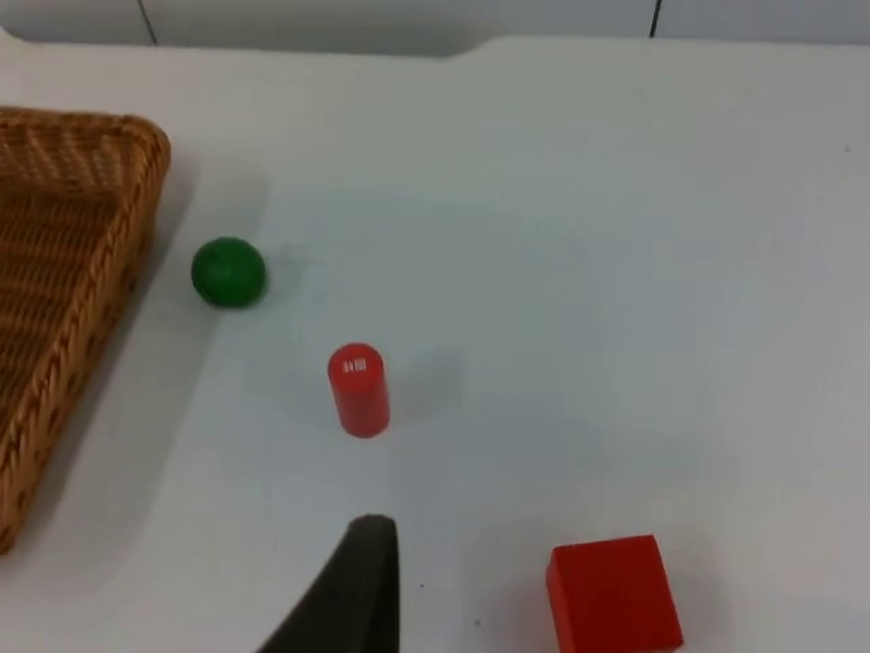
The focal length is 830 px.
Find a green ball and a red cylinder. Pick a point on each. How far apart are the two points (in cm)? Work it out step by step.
Green ball: pixel (227, 271), depth ≈ 50.0 cm
Red cylinder: pixel (358, 374), depth ≈ 42.6 cm
Offset across the image ≈ 10.4 cm
Depth offset = 50.0 − 42.6 = 7.4 cm
Total distance = √(offset across the image² + depth offset²) = √(10.4² + 7.4²) = 12.8 cm
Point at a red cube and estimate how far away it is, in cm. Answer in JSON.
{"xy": [612, 601], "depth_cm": 37.1}
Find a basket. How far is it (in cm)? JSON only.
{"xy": [83, 176], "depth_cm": 55.4}
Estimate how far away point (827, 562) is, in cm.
42.7
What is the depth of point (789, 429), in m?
0.467
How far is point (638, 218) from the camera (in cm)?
55.4
